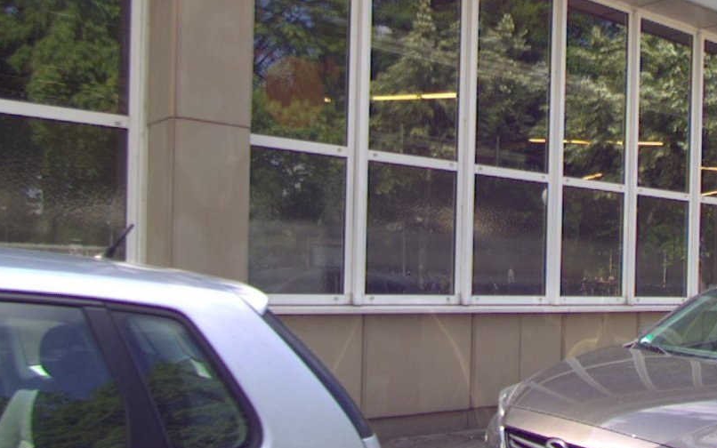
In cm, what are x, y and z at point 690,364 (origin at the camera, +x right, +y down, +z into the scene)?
(169, 68, 431)

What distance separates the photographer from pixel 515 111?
25380 mm

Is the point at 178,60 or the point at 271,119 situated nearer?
the point at 178,60

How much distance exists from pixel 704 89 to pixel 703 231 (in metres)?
1.56

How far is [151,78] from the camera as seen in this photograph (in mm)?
6191

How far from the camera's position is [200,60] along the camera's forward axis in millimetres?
5960

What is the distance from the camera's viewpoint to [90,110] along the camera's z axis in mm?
6090

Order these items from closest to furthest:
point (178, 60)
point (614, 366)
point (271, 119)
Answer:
point (614, 366)
point (178, 60)
point (271, 119)

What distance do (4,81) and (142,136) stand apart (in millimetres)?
19055

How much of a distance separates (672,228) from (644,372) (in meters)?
5.97

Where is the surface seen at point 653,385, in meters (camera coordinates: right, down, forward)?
(1.40, 0.74, 4.05)

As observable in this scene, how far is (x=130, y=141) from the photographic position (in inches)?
246

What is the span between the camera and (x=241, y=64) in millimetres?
6136

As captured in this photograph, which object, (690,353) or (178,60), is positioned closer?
(690,353)

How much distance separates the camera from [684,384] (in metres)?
3.97

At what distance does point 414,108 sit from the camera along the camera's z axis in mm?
26321

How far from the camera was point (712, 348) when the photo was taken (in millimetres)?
4749

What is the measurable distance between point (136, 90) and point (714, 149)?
8738mm

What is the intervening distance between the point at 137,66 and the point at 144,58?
7cm

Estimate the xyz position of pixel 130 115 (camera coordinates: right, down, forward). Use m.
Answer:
(-1.53, -0.70, 6.26)

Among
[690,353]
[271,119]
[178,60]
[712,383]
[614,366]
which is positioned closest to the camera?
[712,383]

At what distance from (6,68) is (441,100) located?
445 inches
